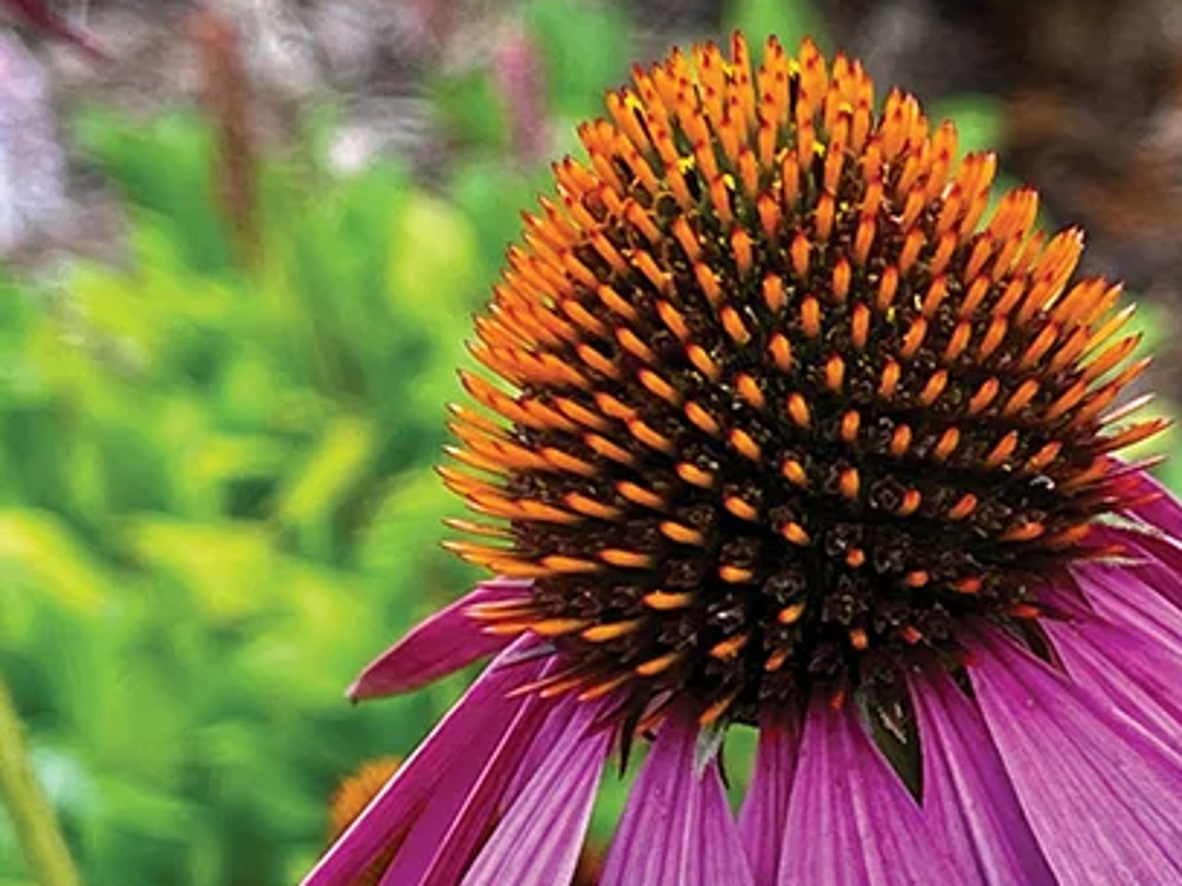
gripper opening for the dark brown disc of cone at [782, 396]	3.4cm
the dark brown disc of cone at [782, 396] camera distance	18.0cm
